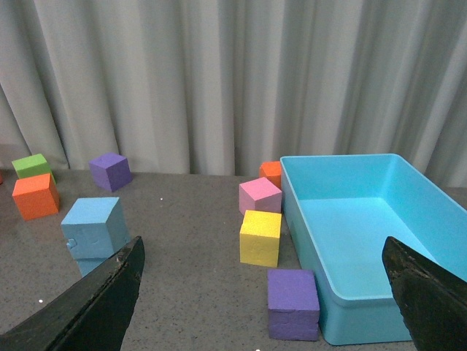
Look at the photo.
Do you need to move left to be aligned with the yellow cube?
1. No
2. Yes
1
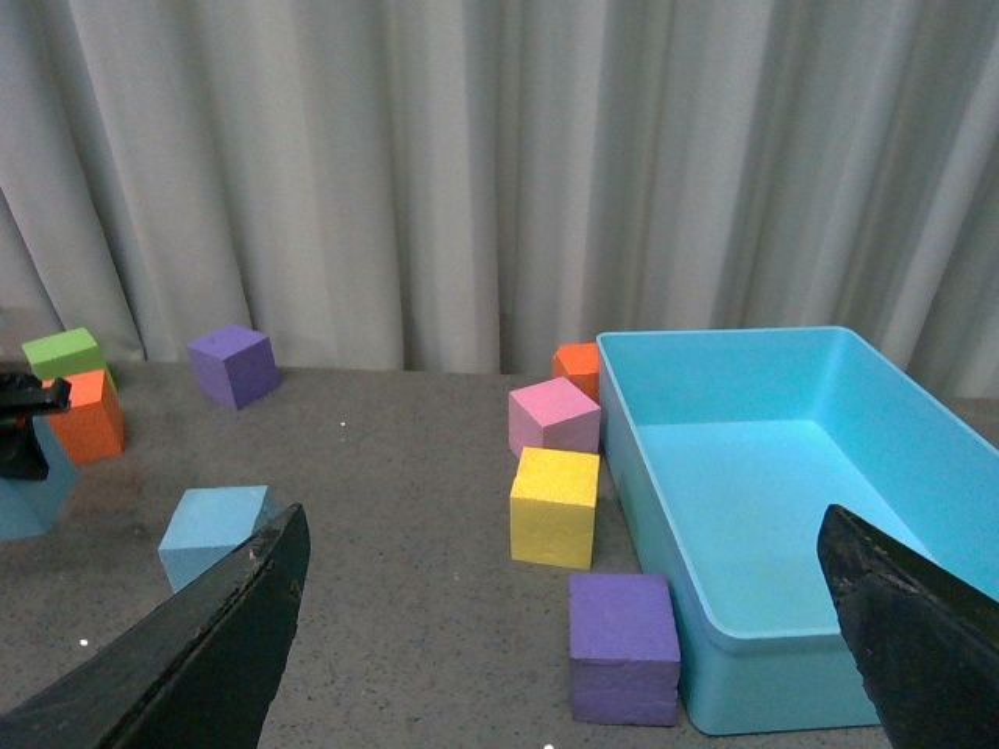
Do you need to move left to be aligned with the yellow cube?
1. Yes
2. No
2
